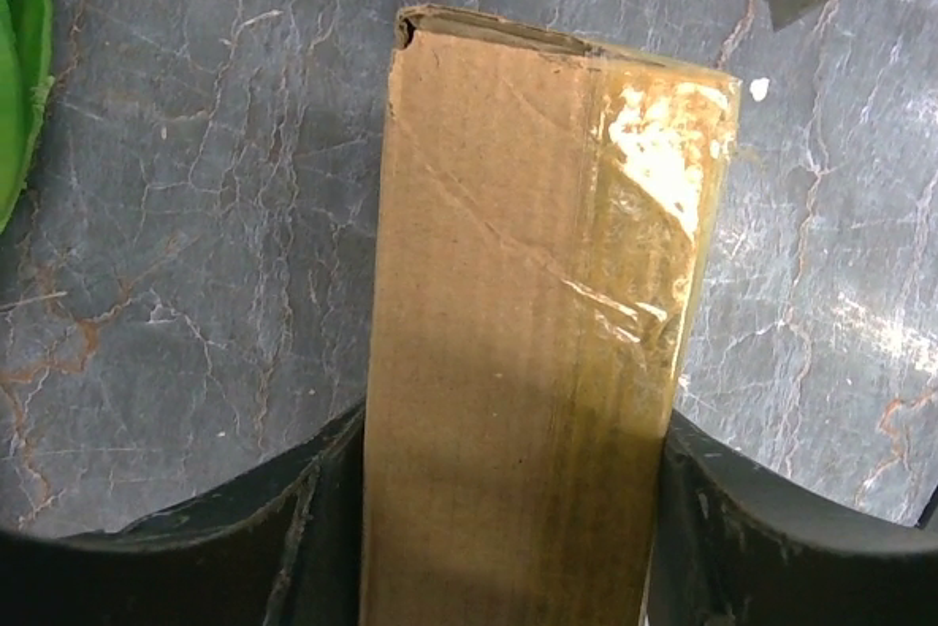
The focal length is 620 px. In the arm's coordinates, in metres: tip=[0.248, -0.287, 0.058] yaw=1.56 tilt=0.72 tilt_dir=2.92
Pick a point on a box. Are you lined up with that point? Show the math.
Box: pixel (555, 164)
Going straight down, the gripper lands at: (507, 405)
Gap right in the picture: about -0.001 m
Gap up in the picture: about 0.052 m
Picture right, in the arm's axes = (cos(yaw), sin(yaw)) = (cos(1.56), sin(1.56)) = (0.011, 1.000)
Picture up, in the arm's axes = (-sin(yaw), cos(yaw)) = (-1.000, 0.011)
Move = gap right * picture right + gap up * picture up = -0.001 * (0.011, 1.000) + 0.052 * (-1.000, 0.011) = (-0.052, 0.000) m
New position = tip + move = (0.248, -0.287) + (-0.052, 0.000) = (0.196, -0.287) m
Length of the move = sqrt((-0.052)^2 + 0.000^2) = 0.052 m
Lined up (within 0.02 m)? 0.052 >= 0.02, so no
